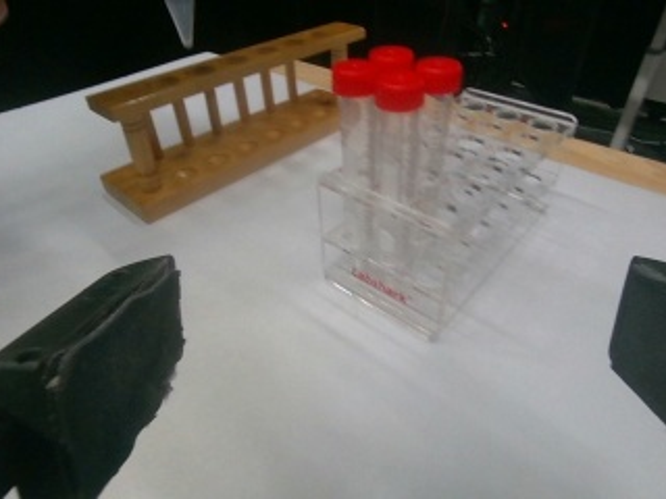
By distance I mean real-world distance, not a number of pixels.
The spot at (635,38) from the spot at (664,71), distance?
52.8 centimeters.
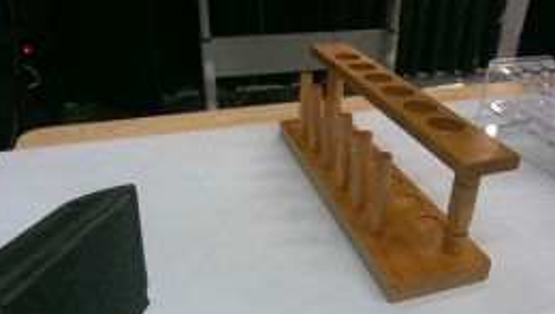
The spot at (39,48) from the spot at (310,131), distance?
185.3 centimeters.
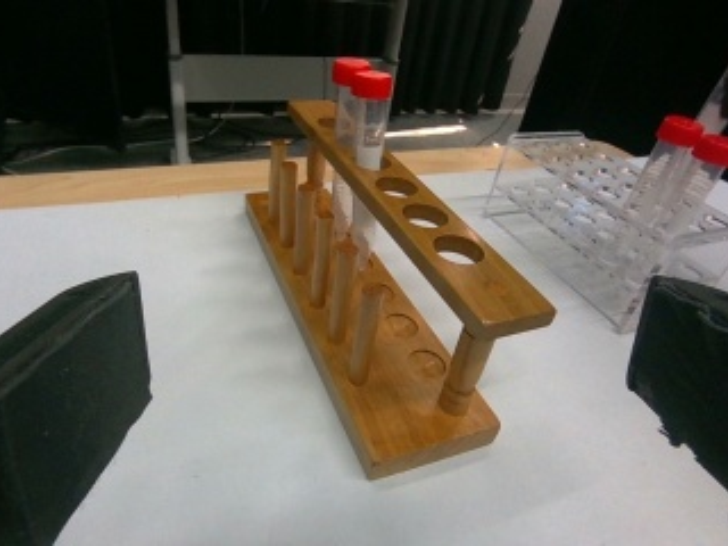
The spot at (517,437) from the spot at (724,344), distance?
19.5 centimeters.
